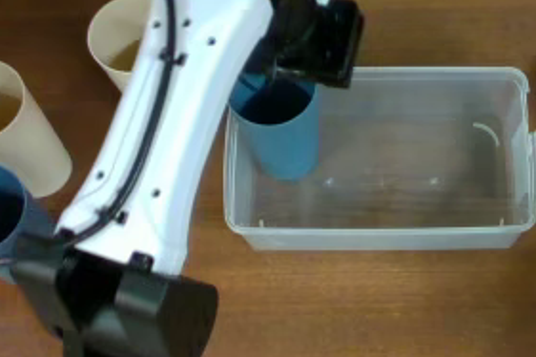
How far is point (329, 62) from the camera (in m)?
0.676
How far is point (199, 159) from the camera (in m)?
0.521
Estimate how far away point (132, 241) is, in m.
0.480
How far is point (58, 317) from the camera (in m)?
0.520
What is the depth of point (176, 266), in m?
0.511
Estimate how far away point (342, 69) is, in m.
0.673
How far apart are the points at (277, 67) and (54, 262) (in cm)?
26.4
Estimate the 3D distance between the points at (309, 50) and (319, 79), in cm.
2.6
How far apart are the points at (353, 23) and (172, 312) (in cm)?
28.7
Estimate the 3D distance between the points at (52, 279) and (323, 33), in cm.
29.6
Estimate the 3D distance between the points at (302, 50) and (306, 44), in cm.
0.6
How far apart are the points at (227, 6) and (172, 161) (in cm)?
9.4
